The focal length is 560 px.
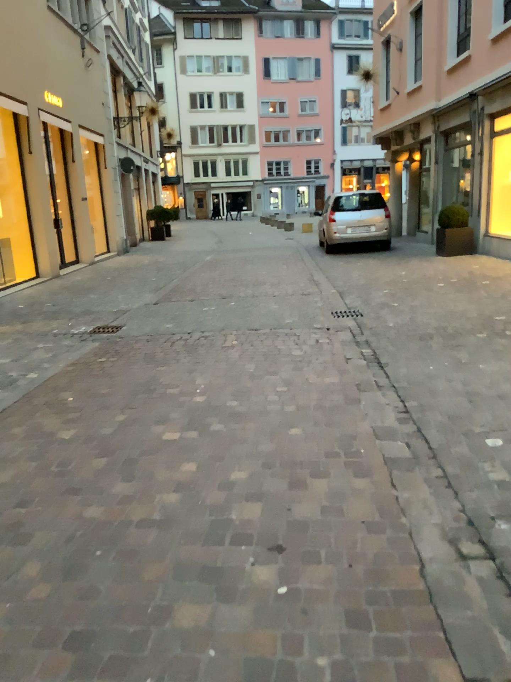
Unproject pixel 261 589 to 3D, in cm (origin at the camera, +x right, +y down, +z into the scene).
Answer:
(2, 89, 195)

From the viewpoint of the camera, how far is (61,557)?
7.15ft

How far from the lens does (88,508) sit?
253 centimetres

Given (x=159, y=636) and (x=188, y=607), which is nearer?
(x=159, y=636)

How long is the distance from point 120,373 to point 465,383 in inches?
106

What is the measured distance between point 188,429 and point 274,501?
103cm

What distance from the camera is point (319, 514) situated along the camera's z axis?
94.6 inches

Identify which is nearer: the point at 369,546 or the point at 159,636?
the point at 159,636

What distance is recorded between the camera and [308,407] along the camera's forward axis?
145 inches

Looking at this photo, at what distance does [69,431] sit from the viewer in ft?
11.4

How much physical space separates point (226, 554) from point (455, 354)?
3.17m

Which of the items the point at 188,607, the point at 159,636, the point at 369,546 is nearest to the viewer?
the point at 159,636

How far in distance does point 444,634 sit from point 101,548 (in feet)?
4.23

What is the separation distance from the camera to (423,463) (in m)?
2.83

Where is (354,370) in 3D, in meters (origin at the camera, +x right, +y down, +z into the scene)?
(0.79, 0.29, 4.44)

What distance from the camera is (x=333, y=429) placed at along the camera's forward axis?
10.9 ft

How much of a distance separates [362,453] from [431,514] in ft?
2.11

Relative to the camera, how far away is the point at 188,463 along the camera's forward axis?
294cm

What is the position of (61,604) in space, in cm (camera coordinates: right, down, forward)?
(-66, 92, 191)

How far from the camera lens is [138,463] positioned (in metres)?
2.97

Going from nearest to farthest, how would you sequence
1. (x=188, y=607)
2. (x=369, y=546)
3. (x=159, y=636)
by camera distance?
(x=159, y=636) < (x=188, y=607) < (x=369, y=546)

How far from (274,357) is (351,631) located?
3229 mm
